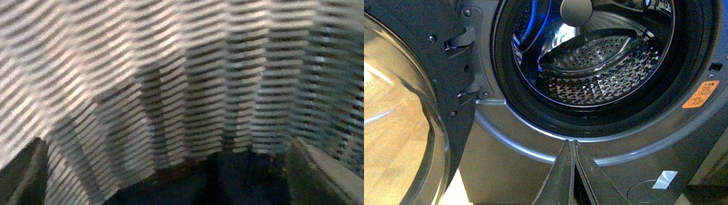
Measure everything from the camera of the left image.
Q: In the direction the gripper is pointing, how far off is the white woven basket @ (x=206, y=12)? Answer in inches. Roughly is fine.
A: Around 7 in
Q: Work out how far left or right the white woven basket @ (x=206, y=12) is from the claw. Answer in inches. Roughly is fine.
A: Right by 2 in
